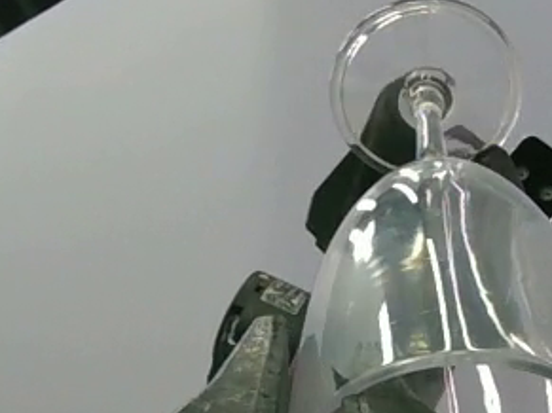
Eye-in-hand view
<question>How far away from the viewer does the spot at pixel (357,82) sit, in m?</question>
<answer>about 0.308 m</answer>
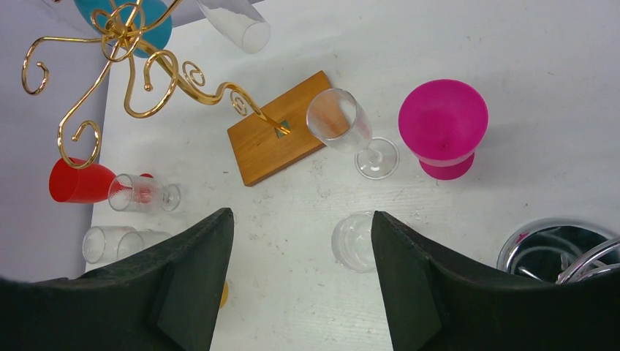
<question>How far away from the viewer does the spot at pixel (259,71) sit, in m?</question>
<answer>about 0.618 m</answer>
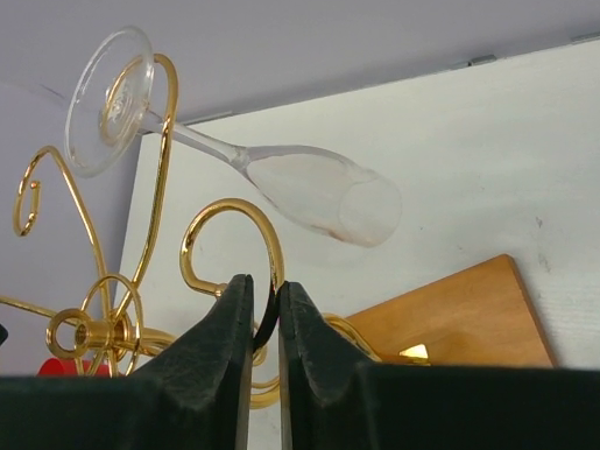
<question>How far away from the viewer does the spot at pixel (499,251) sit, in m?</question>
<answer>about 0.441 m</answer>
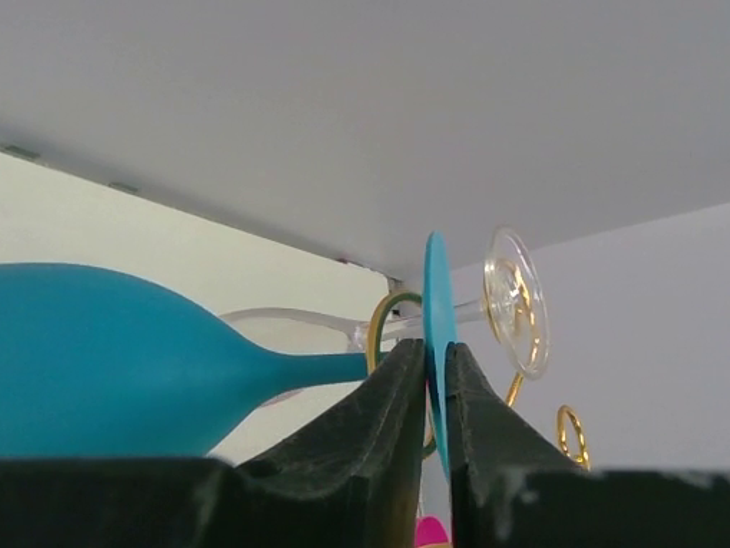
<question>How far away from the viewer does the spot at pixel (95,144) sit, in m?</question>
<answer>about 0.504 m</answer>
